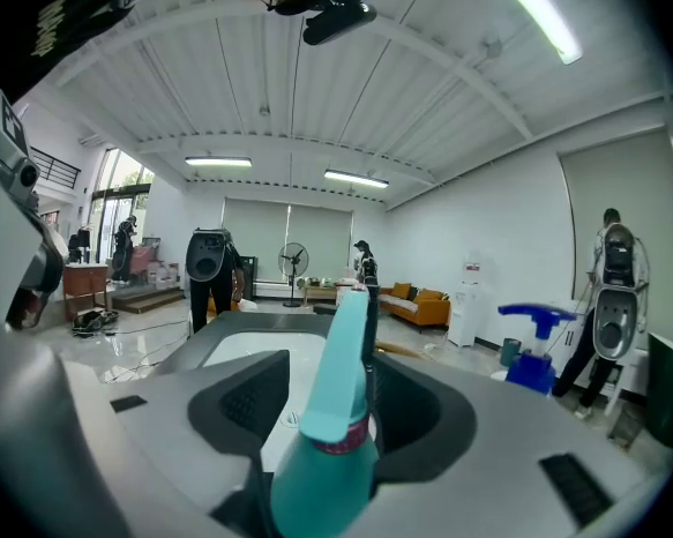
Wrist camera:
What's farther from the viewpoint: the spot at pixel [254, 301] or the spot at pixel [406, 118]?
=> I'd go with the spot at pixel [254, 301].
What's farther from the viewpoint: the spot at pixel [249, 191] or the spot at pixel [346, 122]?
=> I'd go with the spot at pixel [249, 191].
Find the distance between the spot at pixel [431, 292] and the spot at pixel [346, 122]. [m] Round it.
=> Best guess: 3.0 m.
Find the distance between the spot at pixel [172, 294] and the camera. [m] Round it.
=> The camera is 2.8 m from the spot at pixel [172, 294].
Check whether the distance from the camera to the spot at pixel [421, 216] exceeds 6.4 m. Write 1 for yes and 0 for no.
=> 0
